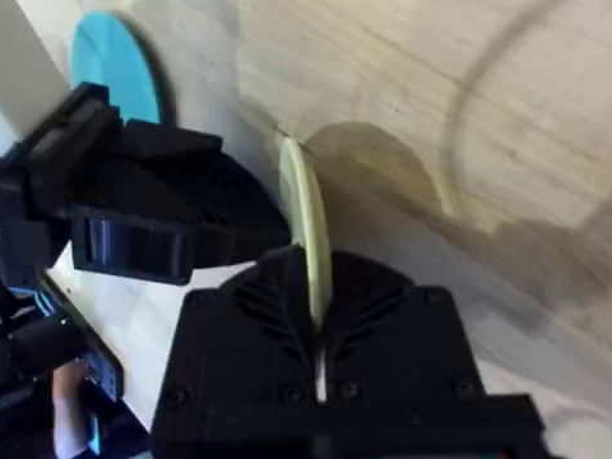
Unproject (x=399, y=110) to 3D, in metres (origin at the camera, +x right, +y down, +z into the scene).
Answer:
(0.040, -0.050, 0.196)

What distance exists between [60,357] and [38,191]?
0.449m

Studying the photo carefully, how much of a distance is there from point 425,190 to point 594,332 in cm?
8.4

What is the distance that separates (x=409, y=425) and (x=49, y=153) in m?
0.170

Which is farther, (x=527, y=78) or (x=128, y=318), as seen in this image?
(x=128, y=318)

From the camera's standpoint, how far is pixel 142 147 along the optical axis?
9.07 inches

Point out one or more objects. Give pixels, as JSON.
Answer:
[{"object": "cream plate", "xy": [302, 218]}]

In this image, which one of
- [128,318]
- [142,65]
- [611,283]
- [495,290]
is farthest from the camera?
[128,318]

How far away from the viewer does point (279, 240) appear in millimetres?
240

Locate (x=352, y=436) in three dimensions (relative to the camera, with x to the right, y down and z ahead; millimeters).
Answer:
(10, 43, 97)

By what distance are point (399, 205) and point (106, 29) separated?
0.238 m

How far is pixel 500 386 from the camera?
0.208 meters

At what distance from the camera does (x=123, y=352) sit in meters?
0.521

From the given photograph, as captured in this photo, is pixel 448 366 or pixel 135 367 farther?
pixel 135 367

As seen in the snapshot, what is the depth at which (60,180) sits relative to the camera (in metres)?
0.183

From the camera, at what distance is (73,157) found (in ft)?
0.632

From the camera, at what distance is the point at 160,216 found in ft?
0.652

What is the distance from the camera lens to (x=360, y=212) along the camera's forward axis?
0.228 metres
